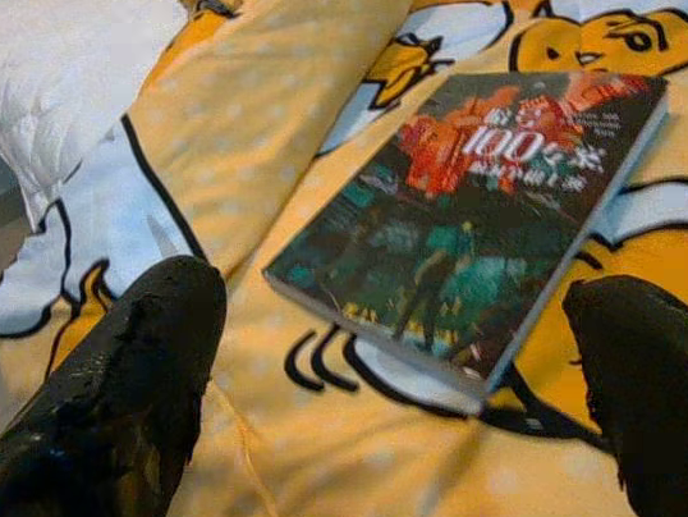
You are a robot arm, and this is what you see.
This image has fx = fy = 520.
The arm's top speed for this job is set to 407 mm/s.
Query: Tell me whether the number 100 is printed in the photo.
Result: Yes, the number 100 is printed there.
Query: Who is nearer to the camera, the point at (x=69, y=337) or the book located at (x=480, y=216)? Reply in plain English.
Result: the book located at (x=480, y=216)
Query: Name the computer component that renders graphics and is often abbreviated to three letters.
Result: GPU (graphics processing unit)
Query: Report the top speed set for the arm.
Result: 407 mm/s
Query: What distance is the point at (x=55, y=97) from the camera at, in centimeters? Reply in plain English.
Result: Close to 65.4cm.
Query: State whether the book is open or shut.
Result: Shut
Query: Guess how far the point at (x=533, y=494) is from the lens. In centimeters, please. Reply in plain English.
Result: I'd say 18.8cm.
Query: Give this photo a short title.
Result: Paperback on cartoon-print fabric
